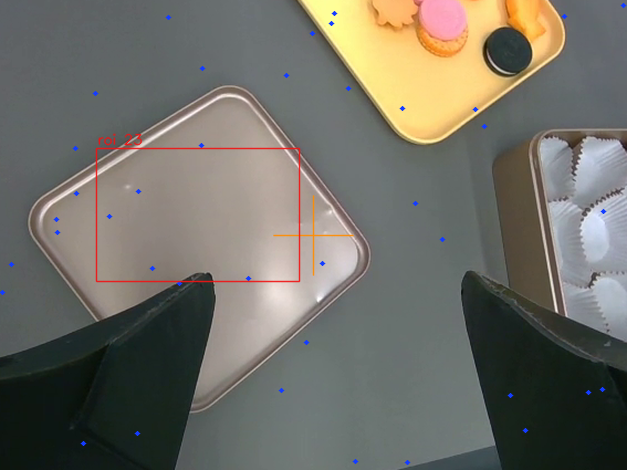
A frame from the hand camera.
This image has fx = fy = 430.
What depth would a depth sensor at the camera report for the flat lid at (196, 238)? 32.7 cm
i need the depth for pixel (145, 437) 10.2 cm
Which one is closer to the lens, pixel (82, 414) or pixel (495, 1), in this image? pixel (82, 414)
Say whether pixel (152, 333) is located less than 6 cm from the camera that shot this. no
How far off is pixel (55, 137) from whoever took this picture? 31.9 cm
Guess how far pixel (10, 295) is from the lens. 30.1 cm
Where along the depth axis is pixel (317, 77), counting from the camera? 36.4 cm
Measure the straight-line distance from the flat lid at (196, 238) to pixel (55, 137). 12.4 cm
